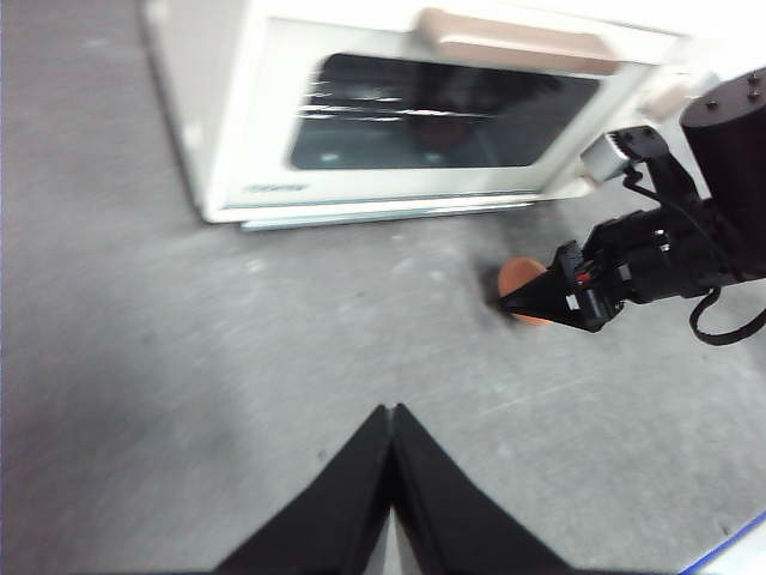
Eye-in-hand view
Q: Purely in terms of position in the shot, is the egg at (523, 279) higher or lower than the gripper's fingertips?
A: In the shot, the egg at (523, 279) appears higher than the gripper's fingertips.
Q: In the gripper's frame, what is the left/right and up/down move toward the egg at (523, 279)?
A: Go 10.6 centimeters to the right and 7.8 centimeters down.
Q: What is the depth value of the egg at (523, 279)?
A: Roughly 44.3 centimeters.
